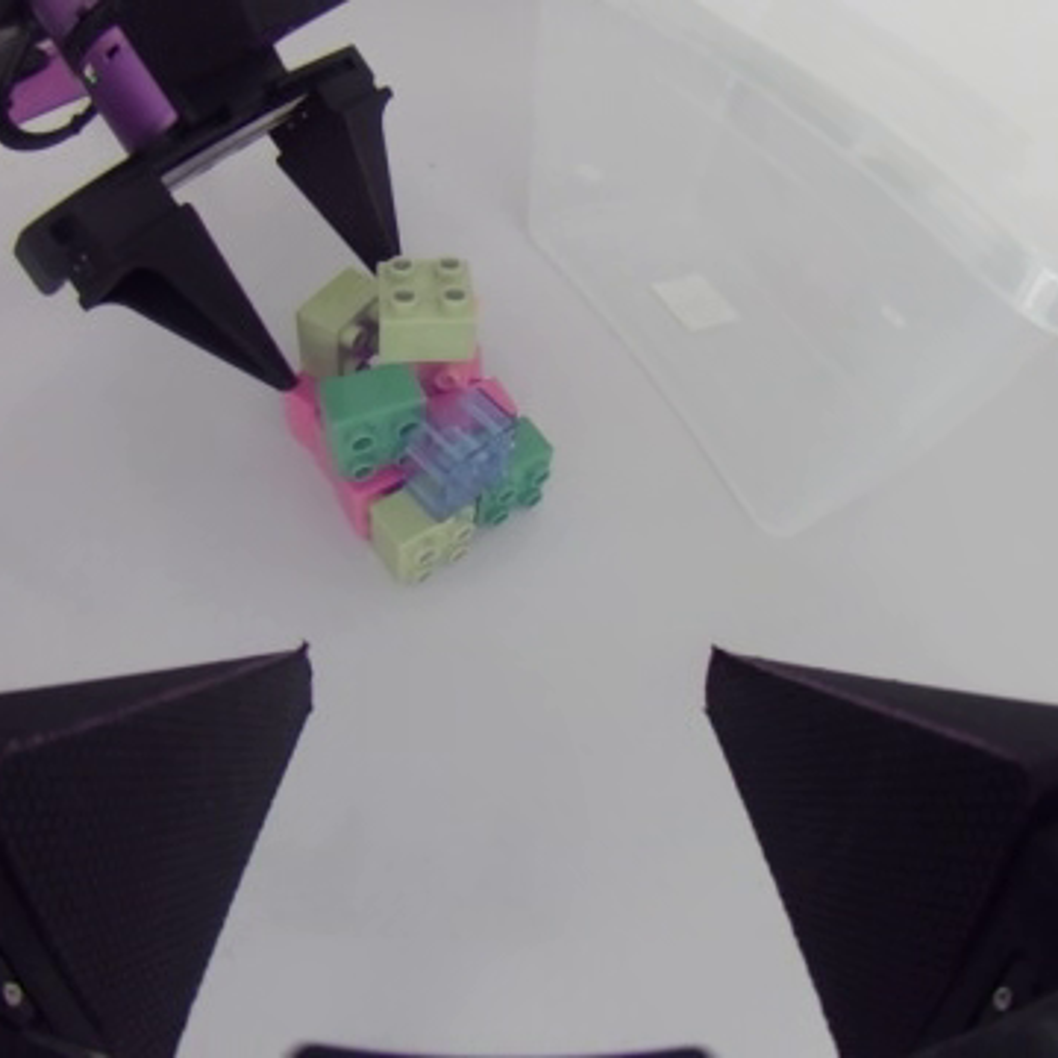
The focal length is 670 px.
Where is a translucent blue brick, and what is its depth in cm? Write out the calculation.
Pixel: (456, 465)
Opposite edges: (413, 494), (498, 409)
Size in the image = √((498 - 413)² + (494 - 409)²) = 120 px
True size ≈ 4.0 cm
Depth = focal length × true size / size in the image = 670 × 4.0 / 120 = 22.3 cm
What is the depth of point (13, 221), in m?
0.33
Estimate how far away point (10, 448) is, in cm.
24.3
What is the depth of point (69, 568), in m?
0.22
